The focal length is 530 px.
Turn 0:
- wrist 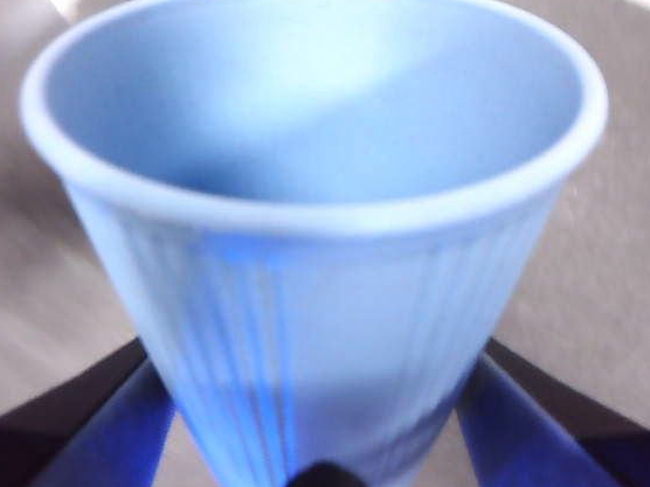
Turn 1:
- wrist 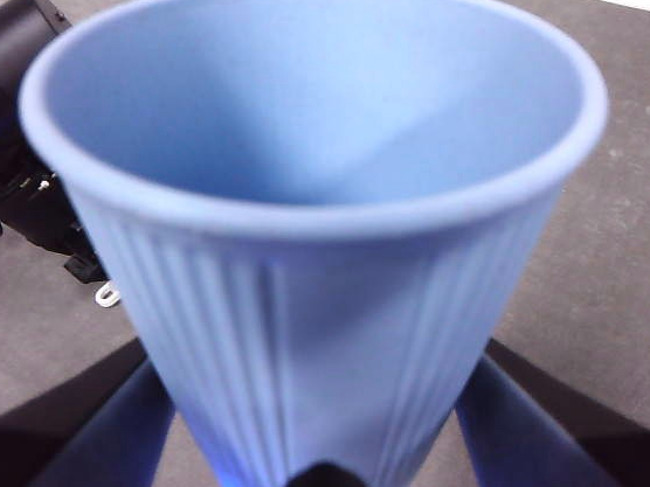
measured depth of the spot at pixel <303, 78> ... 11.2 centimeters
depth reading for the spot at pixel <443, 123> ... 10.5 centimeters
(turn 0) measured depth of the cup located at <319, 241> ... 5.1 centimeters
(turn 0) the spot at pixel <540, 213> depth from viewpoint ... 6.2 centimeters
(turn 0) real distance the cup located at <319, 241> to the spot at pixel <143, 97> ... 6.2 centimeters
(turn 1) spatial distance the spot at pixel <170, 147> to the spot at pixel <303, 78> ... 3.2 centimeters
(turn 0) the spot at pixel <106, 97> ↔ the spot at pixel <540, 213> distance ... 7.0 centimeters
